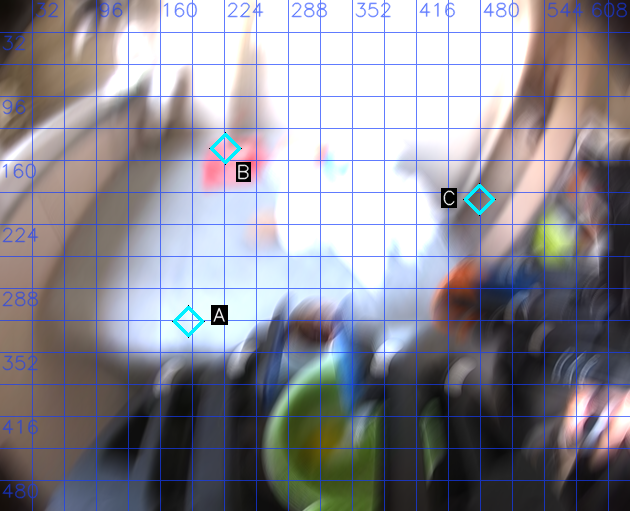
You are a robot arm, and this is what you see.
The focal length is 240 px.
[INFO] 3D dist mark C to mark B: 270 cm.
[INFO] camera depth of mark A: 19 cm.
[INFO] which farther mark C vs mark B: Mark C.
